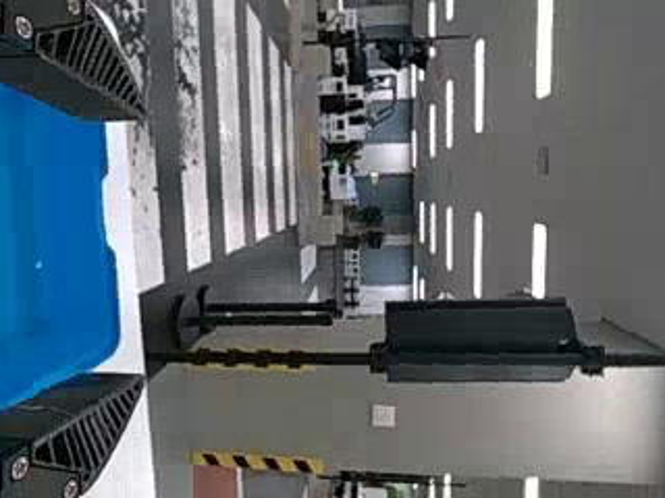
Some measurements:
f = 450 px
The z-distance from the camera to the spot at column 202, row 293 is 294.6 centimetres.
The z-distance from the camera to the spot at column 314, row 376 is 257.5 centimetres.
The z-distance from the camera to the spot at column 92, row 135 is 46.9 centimetres.
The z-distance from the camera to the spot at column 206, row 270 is 305.8 centimetres.
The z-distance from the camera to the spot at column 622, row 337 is 283.5 centimetres.
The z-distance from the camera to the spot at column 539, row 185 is 438.7 centimetres.
